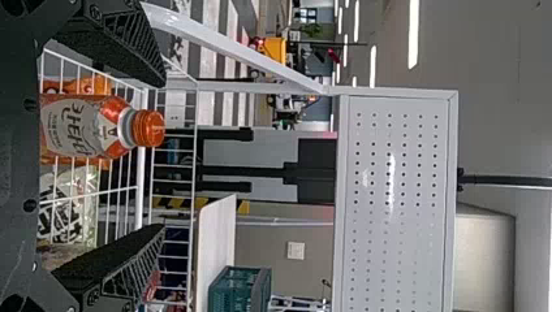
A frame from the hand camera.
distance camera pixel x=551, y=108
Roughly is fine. 1.72 m or so.
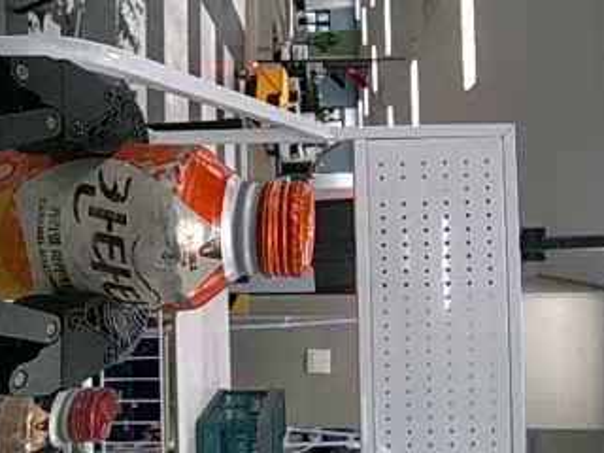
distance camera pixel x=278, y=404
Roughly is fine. 1.43 m or so.
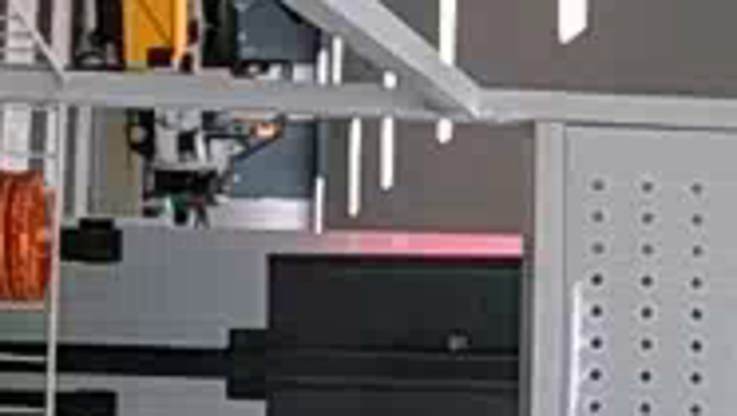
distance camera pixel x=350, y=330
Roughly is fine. 1.43 m or so.
